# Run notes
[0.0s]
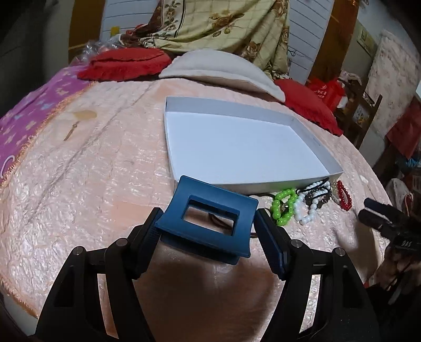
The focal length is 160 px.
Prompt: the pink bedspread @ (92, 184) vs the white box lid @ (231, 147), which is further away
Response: The white box lid

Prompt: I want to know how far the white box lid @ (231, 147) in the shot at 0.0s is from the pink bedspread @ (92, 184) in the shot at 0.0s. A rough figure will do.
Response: 21cm

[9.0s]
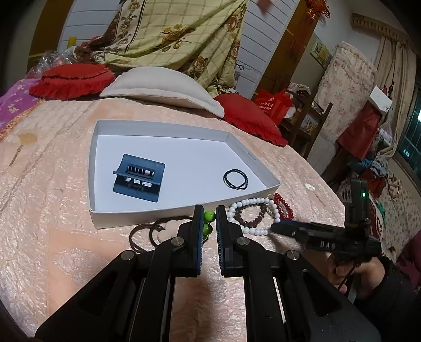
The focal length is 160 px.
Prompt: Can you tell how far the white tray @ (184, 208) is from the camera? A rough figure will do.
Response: 19cm

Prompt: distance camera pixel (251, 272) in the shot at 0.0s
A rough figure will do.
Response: 13cm

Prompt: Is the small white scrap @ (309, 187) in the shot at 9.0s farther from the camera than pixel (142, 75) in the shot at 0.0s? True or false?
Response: True

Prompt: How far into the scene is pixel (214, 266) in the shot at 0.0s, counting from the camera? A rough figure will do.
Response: 13cm

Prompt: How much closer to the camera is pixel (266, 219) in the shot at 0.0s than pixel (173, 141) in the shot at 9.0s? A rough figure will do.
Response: 24cm

